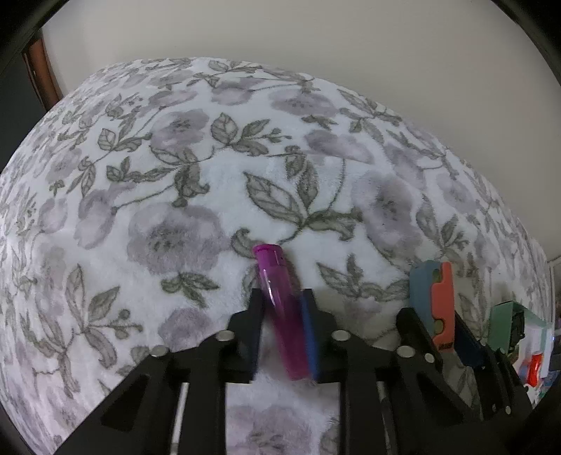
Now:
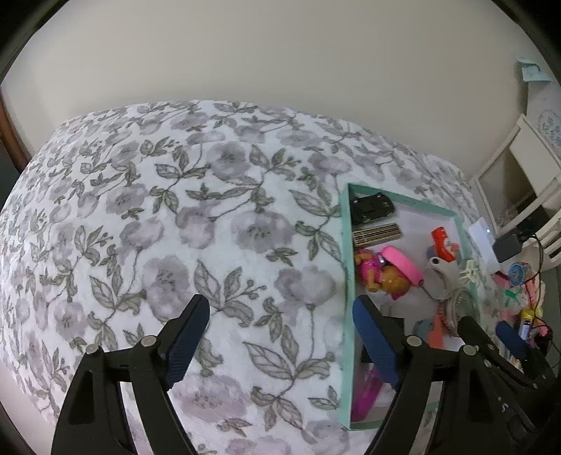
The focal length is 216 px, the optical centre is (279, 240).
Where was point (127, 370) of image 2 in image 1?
on the gripper
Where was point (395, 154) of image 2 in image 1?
[518, 239]
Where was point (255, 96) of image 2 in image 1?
[395, 102]
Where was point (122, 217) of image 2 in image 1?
[162, 286]
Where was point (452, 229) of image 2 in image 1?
[536, 338]
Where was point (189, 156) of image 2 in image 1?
[321, 180]
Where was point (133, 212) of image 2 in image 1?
[189, 284]
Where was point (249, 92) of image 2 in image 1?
[389, 92]
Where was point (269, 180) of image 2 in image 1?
hidden
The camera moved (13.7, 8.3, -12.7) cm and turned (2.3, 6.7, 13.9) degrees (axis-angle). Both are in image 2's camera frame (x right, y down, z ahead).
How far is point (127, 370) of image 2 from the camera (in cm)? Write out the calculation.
In image 1: it moves with the camera, so can't triangulate
Depth: about 5.0 cm
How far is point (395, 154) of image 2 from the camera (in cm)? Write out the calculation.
In image 1: (518, 239)
Lens distortion: too large to triangulate
Depth: about 36.1 cm
